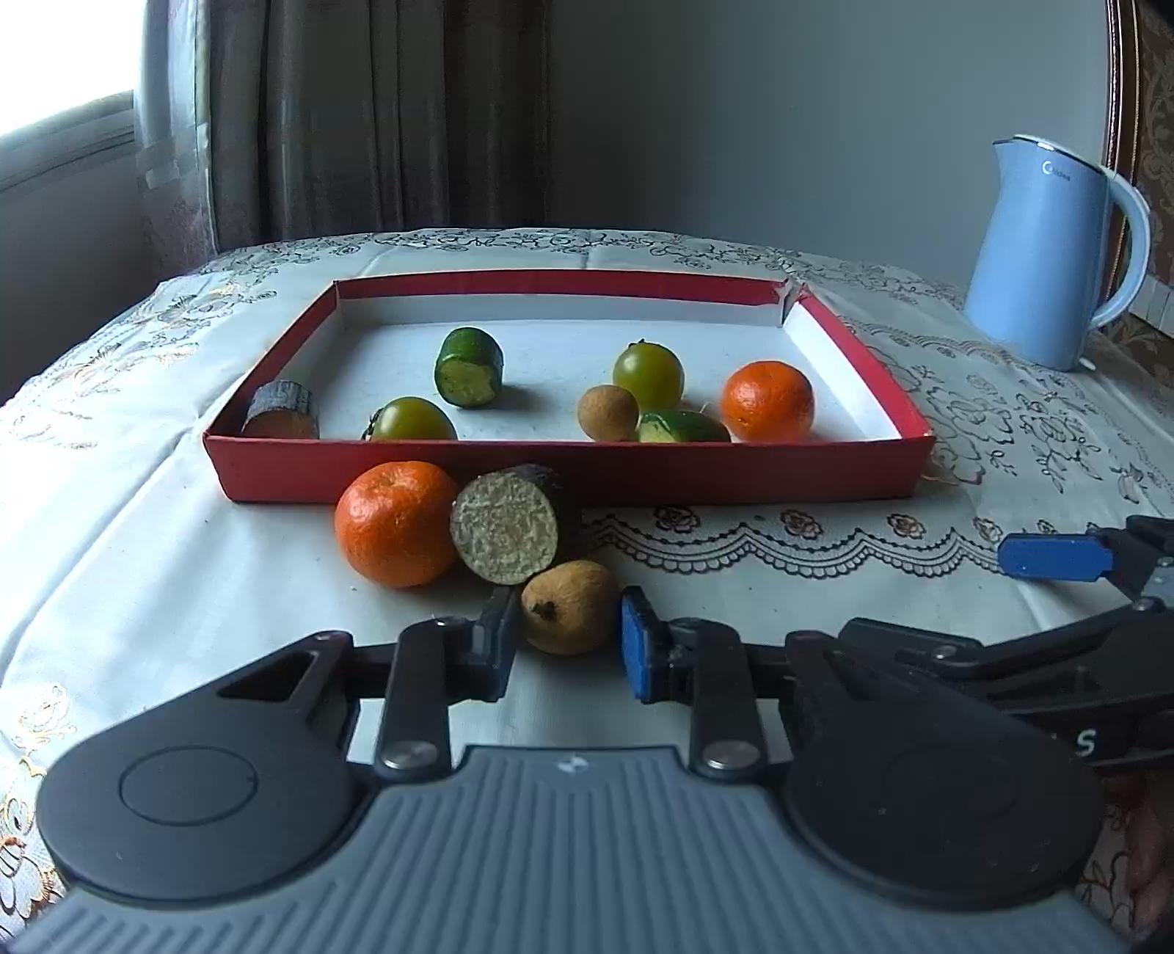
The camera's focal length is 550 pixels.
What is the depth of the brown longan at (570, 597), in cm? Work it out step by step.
Physical size ≈ 2.7 cm
Edge pixels: (568, 561), (574, 656)
Size in the image = √((574 − 568)² + (656 − 561)²) = 95 px
Depth = focal length × physical size ÷ size in the image = 550 × 2.7 ÷ 95 = 15.6 cm
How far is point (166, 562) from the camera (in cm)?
17.3
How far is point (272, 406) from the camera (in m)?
0.20
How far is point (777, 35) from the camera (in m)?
0.81
